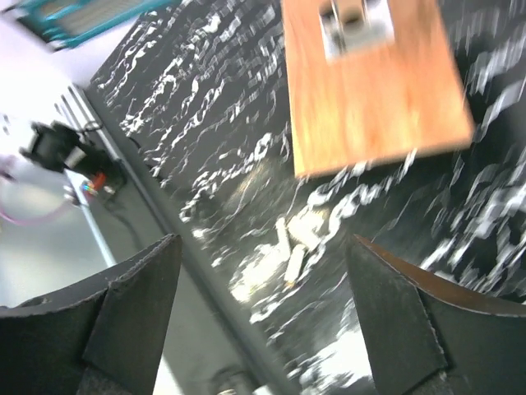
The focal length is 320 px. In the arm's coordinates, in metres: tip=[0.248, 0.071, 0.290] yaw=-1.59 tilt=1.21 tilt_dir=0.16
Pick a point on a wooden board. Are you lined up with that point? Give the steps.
Wooden board: pixel (386, 100)
Spot straight below the gripper: (364, 279)
Error right in the image ≈ 0.053 m
Error up in the image ≈ 0.230 m
Image right, in the arm's axes = (cos(yaw), sin(yaw)) = (cos(-1.59), sin(-1.59)) = (-0.019, -1.000)
Image up, in the arm's axes = (-sin(yaw), cos(yaw)) = (1.000, -0.019)
Move = error right * image right + error up * image up = 0.053 * (-0.019, -1.000) + 0.230 * (1.000, -0.019) = (0.229, -0.057) m
Goal = tip + move = (0.248, 0.071) + (0.229, -0.057) = (0.477, 0.014) m
Distance to move = sqrt(0.229^2 + (-0.057)^2) = 0.236 m
Lined up (within 0.02 m)? 0.236 >= 0.02, so no
